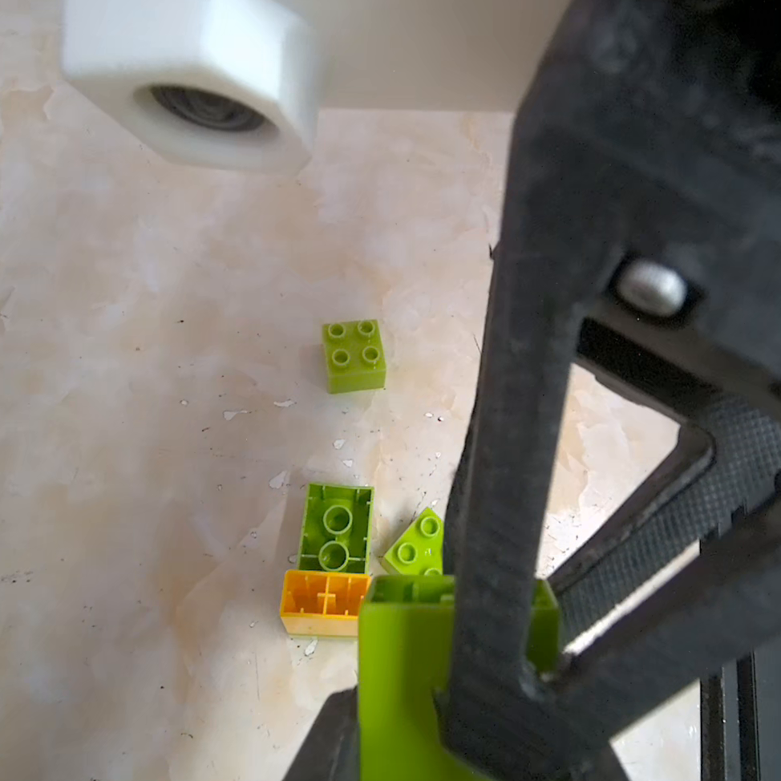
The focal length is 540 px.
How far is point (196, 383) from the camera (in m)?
0.288
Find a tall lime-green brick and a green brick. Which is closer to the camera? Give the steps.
Tall lime-green brick: at (353, 341), depth ≈ 29.5 cm
Green brick: at (337, 517), depth ≈ 25.9 cm
Compare the depths: 25.9 < 29.5
Answer: green brick
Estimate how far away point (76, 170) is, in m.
0.330
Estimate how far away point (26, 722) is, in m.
0.215
